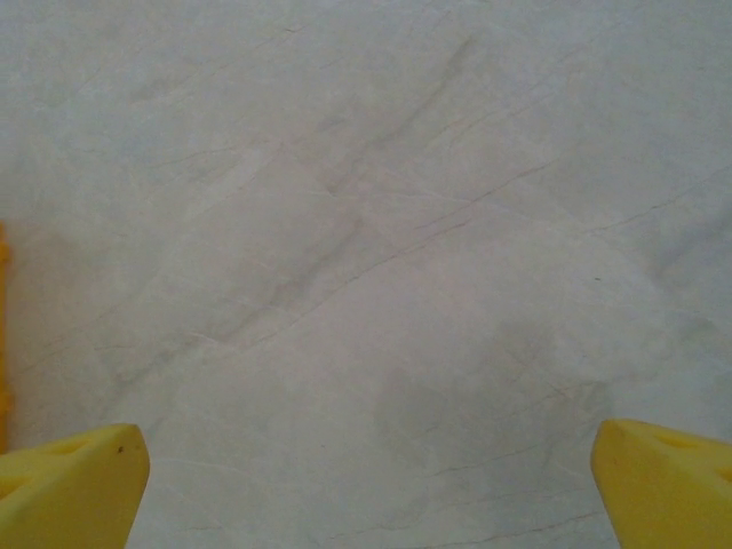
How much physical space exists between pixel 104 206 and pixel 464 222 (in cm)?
20.3

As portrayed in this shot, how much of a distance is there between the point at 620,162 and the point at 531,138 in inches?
1.39

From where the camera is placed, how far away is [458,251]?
189mm

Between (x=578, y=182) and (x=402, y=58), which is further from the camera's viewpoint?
(x=402, y=58)

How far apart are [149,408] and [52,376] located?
7.1cm

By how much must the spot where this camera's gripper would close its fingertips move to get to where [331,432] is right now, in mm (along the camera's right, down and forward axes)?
(-14, 33, 101)

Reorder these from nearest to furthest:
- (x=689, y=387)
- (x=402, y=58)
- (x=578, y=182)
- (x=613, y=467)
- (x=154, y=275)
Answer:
(x=613, y=467)
(x=689, y=387)
(x=578, y=182)
(x=402, y=58)
(x=154, y=275)

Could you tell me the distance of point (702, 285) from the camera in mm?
160

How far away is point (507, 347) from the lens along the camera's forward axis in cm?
17.7

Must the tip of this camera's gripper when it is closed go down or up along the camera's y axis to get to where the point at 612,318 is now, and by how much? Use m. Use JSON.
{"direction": "up", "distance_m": 0.019}

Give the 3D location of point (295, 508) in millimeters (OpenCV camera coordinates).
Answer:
(-28, 101, 194)

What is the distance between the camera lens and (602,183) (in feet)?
0.577

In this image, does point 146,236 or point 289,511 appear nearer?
point 289,511

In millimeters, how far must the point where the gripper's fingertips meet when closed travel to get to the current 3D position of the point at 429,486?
102

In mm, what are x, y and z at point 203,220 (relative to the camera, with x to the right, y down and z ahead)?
(-82, -29, 233)

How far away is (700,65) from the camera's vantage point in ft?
0.563

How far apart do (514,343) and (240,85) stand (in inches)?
7.48

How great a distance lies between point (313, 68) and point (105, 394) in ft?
0.660

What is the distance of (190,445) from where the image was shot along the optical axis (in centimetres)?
21.5

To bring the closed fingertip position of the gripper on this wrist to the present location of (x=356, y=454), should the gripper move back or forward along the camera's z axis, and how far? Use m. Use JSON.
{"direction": "forward", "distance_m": 0.097}

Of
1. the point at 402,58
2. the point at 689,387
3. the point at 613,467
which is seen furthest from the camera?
the point at 402,58

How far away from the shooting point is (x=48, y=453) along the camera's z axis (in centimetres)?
7.7

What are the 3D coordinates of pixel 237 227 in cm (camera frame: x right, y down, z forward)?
(-6.2, -2.5, 22.6)

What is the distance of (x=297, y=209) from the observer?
21.6 cm

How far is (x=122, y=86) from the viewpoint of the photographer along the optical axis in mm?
267

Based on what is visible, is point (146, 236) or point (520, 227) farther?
point (146, 236)

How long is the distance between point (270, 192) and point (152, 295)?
8.4cm
